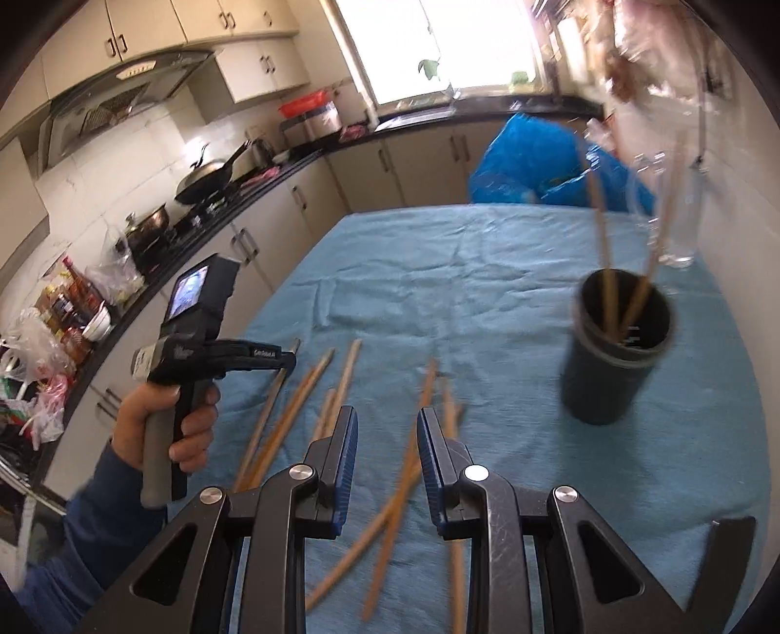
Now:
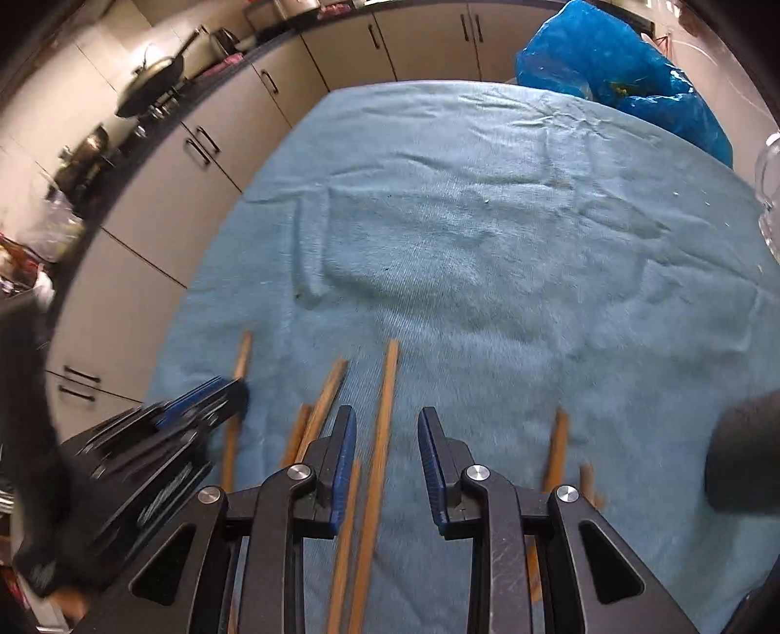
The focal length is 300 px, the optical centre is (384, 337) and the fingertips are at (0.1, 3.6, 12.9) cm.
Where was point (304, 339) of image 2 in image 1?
[315, 345]
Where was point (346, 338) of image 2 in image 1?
[335, 342]
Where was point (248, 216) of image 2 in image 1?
[289, 292]
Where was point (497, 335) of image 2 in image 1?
[406, 334]
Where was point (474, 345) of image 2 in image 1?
[394, 339]
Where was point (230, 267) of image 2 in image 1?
[275, 316]
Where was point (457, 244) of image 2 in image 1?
[394, 299]
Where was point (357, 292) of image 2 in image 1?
[343, 323]
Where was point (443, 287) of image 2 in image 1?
[383, 317]
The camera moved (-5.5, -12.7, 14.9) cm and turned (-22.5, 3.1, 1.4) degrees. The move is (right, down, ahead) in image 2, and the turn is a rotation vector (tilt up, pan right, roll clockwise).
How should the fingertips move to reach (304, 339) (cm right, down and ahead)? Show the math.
Match in image 1: (315, 345)
Lens distortion: small
With the camera's turn undone = (315, 345) rotated by (22.5, -3.1, -1.4) degrees = (291, 223)
Disparity in y = 223 - 339 = -116 px
Pixels from centre = 223 - 337 = -114 px
Depth = (focal length * move down - pixels from centre * move ahead) / disparity = (300 * (-12.7) - (-114) * 14.9) / (-116) = (-3810 - (-1698.6)) / (-116) = -2111.4 / (-116) = 18.2 cm
Right of the camera = (x - centre x) * depth / focal length = (304 - 384) * 18.2 / 300 = -4.9 cm
Down from the camera = (y - centre y) * depth / focal length = (339 - 337) * 18.2 / 300 = 0.1 cm
From the fingertips = (right, down, depth) - fingertips = (-4.9, 0.1, 18.2) - (0.1, 3.6, 12.9) = (-5.0, -3.5, 5.3) cm
Is that point where the fingertips would close? no
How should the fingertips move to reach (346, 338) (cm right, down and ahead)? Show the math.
Match in image 1: (335, 342)
Lens distortion: small
With the camera's turn undone = (335, 342) rotated by (22.5, -3.1, -1.4) degrees = (312, 219)
Disparity in y = 219 - 338 = -119 px
Pixels from centre = 219 - 337 = -118 px
Depth = (focal length * move down - pixels from centre * move ahead) / disparity = (300 * (-12.7) - (-118) * 14.9) / (-119) = (-3810 - (-1758.2)) / (-119) = -2051.8 / (-119) = 17.2 cm
Right of the camera = (x - centre x) * depth / focal length = (346 - 384) * 17.2 / 300 = -2.2 cm
Down from the camera = (y - centre y) * depth / focal length = (338 - 337) * 17.2 / 300 = 0.1 cm
From the fingertips = (right, down, depth) - fingertips = (-2.2, 0.1, 17.2) - (0.1, 3.6, 12.9) = (-2.3, -3.5, 4.3) cm
Is that point where the fingertips would close? no
